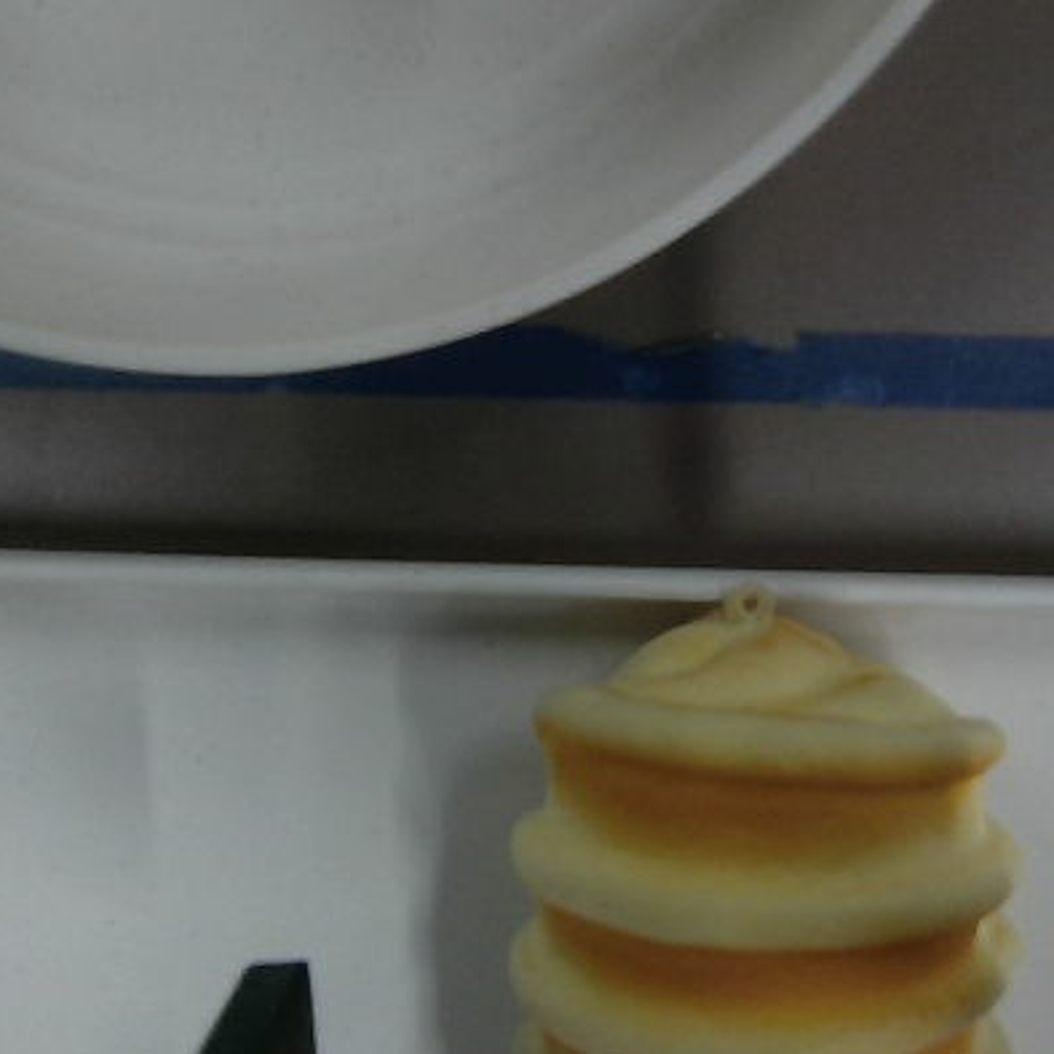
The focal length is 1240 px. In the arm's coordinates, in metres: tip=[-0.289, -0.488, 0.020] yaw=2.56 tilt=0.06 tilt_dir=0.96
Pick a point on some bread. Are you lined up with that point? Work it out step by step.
Bread: pixel (761, 910)
Going straight down, the gripper lands at: (682, 982)
Gap right in the image ≈ 0.007 m
Gap up in the image ≈ 0.018 m
Image right, in the arm's axes = (cos(yaw), sin(yaw)) = (cos(2.56), sin(2.56)) = (-0.836, 0.549)
Image up, in the arm's axes = (-sin(yaw), cos(yaw)) = (-0.549, -0.836)
Move = gap right × image right + gap up × image up = 0.007 × (-0.836, 0.549) + 0.018 × (-0.549, -0.836) = (-0.016, -0.011) m
Goal = tip + move = (-0.289, -0.488) + (-0.016, -0.011) = (-0.305, -0.499) m
Length of the move = √((-0.016)² + (-0.011)²) = 0.019 m
Lined up (within 0.02 m)? 0.019 < 0.02, so yes
